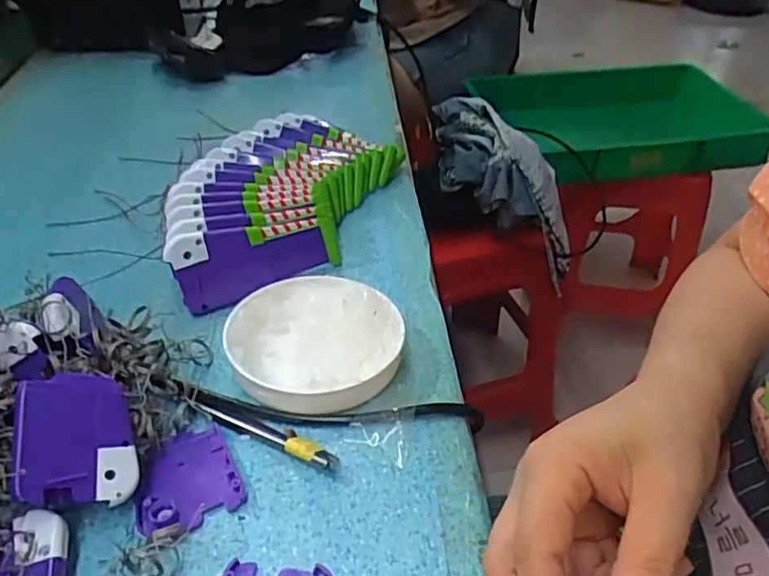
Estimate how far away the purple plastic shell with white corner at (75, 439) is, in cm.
29.3
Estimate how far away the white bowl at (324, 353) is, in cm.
37.7
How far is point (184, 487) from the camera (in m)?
0.32
